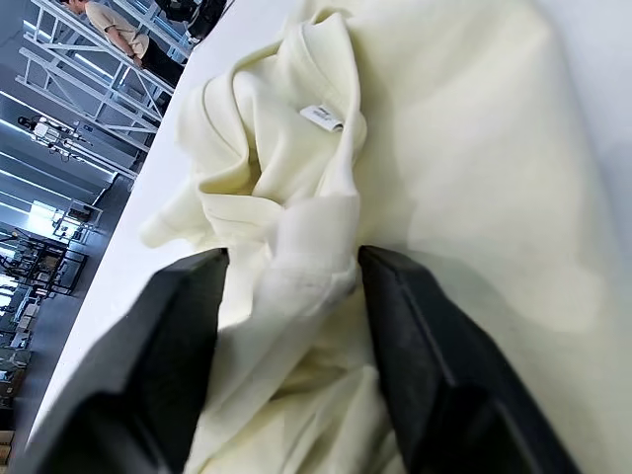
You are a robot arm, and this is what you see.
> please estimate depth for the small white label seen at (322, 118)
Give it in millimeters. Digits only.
125
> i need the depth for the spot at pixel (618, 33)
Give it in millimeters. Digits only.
82
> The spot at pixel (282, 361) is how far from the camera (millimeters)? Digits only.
74
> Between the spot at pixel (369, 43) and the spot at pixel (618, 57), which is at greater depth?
spot at pixel (369, 43)
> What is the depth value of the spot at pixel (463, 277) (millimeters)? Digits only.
81
